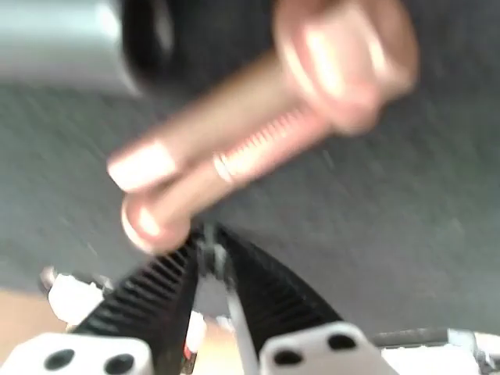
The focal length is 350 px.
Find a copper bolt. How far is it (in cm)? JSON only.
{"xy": [344, 58], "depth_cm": 6.1}
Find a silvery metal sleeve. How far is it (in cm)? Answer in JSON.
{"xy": [106, 46], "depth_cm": 6.5}
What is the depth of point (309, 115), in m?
0.072
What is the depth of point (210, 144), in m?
0.081
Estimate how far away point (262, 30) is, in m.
0.075
